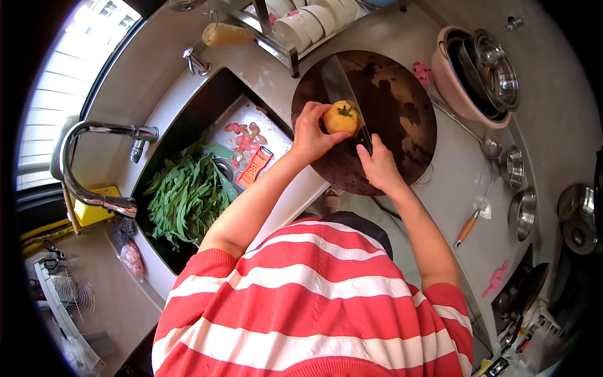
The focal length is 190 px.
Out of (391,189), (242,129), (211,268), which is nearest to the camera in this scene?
(211,268)

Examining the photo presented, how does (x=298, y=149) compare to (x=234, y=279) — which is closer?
(x=234, y=279)

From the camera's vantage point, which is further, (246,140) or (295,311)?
(246,140)

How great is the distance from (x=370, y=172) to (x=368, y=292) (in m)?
0.205

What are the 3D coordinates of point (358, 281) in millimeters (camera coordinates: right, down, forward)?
(58, 106, 222)

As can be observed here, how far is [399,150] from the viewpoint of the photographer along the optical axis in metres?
0.414

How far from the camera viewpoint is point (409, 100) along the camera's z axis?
398 mm

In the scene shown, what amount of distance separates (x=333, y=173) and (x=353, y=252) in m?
0.186

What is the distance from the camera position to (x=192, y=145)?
64.2 centimetres

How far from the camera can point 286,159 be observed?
33.6 cm

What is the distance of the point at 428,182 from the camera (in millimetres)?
465

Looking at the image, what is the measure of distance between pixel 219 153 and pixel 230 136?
3.00 inches

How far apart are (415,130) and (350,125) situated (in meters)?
0.190

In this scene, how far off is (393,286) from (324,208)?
102.0 centimetres

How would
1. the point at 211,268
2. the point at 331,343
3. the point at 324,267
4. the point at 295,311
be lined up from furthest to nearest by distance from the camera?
1. the point at 324,267
2. the point at 211,268
3. the point at 295,311
4. the point at 331,343

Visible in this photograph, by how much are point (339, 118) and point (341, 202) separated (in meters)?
0.947

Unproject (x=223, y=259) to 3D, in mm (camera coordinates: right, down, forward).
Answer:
(-122, 86, 236)

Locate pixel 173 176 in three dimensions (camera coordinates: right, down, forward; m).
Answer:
(-0.500, -0.073, 0.559)

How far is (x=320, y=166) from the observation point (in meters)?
0.420

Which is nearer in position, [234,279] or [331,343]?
[331,343]

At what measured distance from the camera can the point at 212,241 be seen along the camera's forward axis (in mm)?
268

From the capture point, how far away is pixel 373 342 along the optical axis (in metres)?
0.141

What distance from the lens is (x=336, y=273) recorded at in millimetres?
245
